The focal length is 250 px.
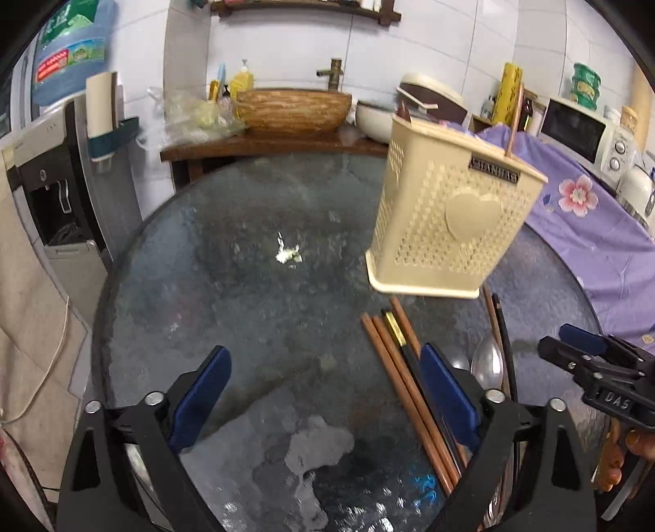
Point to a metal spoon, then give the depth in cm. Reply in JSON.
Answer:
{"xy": [486, 364], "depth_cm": 16.9}

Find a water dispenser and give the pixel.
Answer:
(53, 172)

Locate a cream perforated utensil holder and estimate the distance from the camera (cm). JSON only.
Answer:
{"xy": [450, 221], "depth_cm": 18.3}

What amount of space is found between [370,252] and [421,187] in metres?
0.123

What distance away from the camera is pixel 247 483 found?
11.1cm

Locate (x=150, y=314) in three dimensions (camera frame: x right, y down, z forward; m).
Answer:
(-0.165, 0.037, 0.191)

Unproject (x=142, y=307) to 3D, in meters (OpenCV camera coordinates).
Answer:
(-0.179, 0.031, 0.194)

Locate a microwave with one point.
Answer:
(577, 131)

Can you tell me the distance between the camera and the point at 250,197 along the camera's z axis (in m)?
0.363

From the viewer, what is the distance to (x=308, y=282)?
245mm

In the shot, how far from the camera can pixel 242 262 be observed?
10.05 inches

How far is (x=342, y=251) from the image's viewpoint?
11.28 inches

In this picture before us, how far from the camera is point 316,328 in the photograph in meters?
0.207

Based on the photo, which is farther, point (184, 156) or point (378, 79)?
point (378, 79)

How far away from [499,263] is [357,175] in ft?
1.028

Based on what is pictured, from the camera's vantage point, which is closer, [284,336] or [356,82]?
[284,336]

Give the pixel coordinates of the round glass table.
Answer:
(254,295)

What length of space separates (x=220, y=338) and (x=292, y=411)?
8.3cm

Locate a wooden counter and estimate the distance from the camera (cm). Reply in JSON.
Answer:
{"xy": [262, 143], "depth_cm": 59.9}

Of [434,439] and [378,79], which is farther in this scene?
[378,79]

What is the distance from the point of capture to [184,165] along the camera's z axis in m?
0.654

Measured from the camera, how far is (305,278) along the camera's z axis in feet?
0.817

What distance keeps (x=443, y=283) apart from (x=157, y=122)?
0.828m
